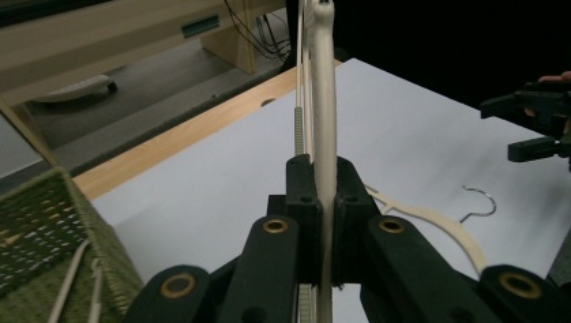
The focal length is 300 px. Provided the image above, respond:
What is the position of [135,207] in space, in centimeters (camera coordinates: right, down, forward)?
(-21.9, 6.8, 43.0)

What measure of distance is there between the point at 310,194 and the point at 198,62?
2.115 metres

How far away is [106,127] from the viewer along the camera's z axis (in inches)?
60.53

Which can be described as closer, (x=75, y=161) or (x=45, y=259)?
(x=45, y=259)

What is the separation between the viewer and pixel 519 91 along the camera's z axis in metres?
0.379

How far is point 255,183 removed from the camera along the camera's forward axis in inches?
17.88

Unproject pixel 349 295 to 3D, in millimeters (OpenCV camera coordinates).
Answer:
(73, 151, 333)

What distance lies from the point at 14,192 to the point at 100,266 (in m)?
0.123

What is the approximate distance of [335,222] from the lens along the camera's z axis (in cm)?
8.3

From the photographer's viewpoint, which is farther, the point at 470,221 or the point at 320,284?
the point at 470,221

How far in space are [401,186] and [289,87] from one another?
0.346m

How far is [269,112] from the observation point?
0.579 m

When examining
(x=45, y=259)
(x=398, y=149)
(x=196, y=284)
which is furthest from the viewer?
(x=398, y=149)

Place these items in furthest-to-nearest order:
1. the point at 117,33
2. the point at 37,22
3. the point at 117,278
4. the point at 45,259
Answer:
the point at 117,33
the point at 37,22
the point at 45,259
the point at 117,278

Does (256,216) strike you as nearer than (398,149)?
Yes

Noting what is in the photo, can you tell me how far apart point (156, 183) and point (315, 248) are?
43.5 centimetres

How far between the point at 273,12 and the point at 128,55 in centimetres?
97.7

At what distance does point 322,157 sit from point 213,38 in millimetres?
2086

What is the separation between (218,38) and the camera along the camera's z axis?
6.222ft

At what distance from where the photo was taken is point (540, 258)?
1.161ft

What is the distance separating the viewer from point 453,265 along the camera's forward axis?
1.159ft

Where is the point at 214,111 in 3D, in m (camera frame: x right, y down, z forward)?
(-0.149, -0.106, 0.621)

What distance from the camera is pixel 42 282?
1.149ft
